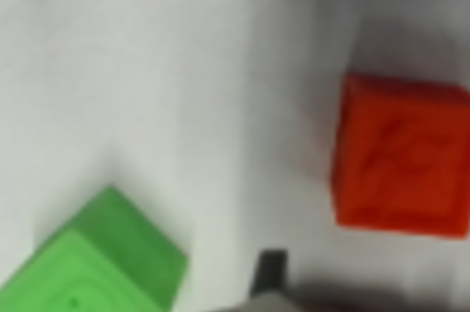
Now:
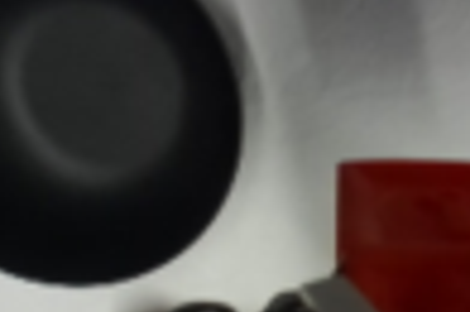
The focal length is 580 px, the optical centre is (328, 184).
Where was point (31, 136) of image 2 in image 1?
out of view
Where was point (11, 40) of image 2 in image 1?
out of view
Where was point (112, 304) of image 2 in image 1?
out of view
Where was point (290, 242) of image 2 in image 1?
out of view
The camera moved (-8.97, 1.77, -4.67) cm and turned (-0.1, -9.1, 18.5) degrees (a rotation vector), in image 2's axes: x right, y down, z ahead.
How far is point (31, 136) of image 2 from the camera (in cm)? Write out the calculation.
Same point in image 1: out of view, so can't triangulate
Depth by eye ≈ 32.3 cm
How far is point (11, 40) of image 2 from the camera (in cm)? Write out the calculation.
Same point in image 1: out of view, so can't triangulate
Depth by eye ≈ 30.5 cm
